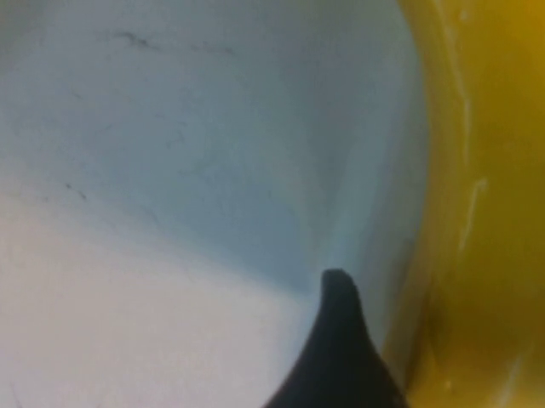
camera-to-surface at (125, 209) distance: 0.143 meters
spatial distance the surface at (125, 209) to the surface at (249, 258): 0.037 meters
the surface at (373, 59) z-depth: 0.126 meters
